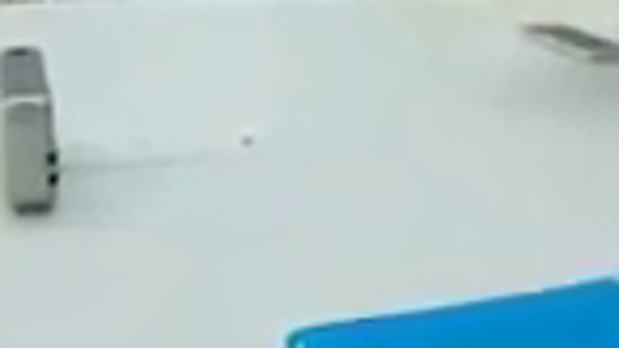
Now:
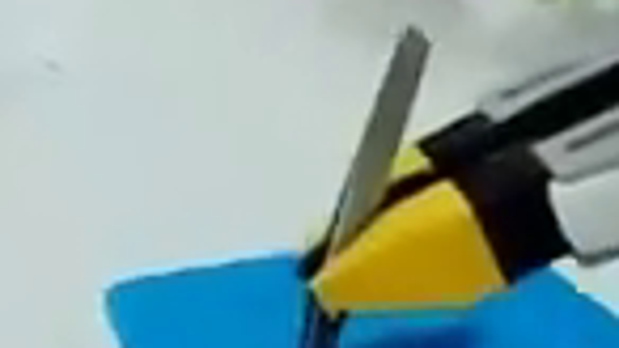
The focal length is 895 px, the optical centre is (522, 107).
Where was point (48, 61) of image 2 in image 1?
[245, 139]
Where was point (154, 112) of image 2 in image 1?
[352, 184]
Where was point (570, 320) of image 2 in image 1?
out of view
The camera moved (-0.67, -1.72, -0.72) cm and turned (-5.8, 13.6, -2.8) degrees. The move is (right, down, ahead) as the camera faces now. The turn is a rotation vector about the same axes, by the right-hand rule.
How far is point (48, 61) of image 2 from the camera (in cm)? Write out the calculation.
Match in image 1: (245, 139)
Lens distortion: too large to triangulate
Depth by eye ≈ 55.3 cm
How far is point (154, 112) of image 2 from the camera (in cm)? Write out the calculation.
Match in image 1: (352, 184)
Lens distortion: too large to triangulate
Depth by eye ≈ 52.2 cm
